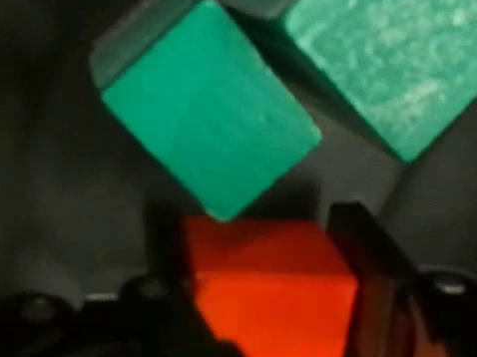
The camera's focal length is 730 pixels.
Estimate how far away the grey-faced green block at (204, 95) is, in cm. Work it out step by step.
Physical size ~ 2.4 cm
Endpoints: (144, 147), (256, 51)
Apparent size = sqrt((256 - 144)**2 + (147 - 51)**2) = 148 px
Depth = focal length * physical size / apparent size = 730 * 2.4 / 148 = 11.8 cm
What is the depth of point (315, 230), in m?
0.161
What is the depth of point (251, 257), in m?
0.147
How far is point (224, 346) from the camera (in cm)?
10.2
